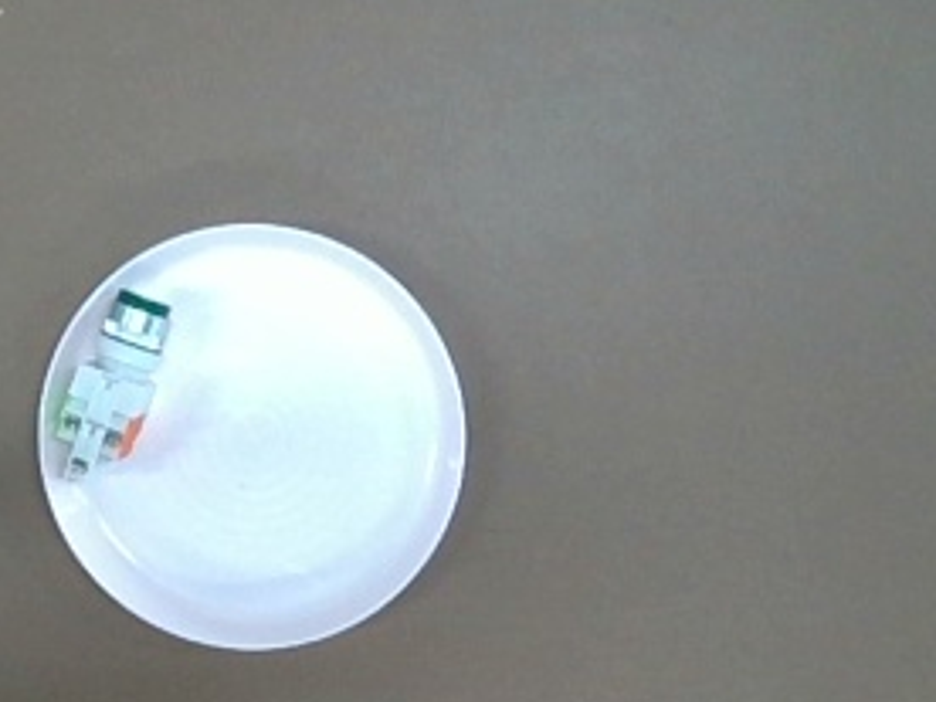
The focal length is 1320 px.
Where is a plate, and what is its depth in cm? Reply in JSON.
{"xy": [286, 486], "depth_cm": 58.3}
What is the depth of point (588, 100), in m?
0.556
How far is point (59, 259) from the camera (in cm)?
57.2
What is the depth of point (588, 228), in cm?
56.5
